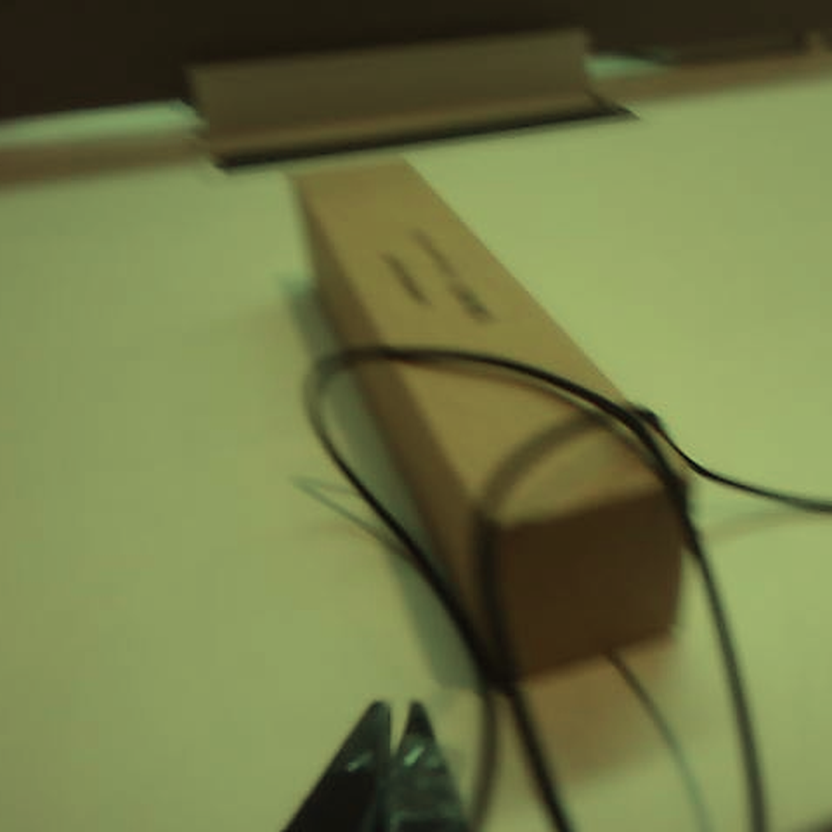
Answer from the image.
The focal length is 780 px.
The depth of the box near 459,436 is 0.244 m.
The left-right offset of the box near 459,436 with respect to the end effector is 0.003 m to the right.
